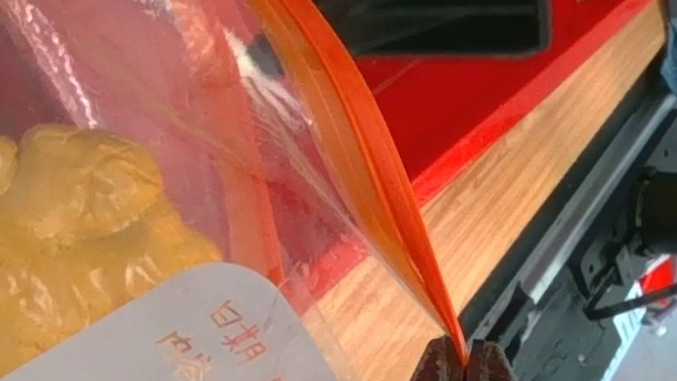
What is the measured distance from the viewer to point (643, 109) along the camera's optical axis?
2.053 feet

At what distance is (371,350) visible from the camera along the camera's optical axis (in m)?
0.427

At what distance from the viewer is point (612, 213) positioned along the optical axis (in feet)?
1.919

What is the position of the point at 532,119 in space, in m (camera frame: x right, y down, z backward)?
(0.123, -0.045, -0.518)

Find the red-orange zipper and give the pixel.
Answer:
(303, 58)

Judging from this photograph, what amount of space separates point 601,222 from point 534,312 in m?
0.095

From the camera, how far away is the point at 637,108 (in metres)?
0.621

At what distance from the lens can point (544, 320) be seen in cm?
53.4

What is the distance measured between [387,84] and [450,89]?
0.039m

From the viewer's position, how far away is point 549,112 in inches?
20.95

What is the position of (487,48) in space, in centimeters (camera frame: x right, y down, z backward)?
(4.2, -3.9, -22.9)

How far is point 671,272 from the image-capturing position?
25.96 inches

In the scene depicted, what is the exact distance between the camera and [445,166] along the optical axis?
33.7 cm
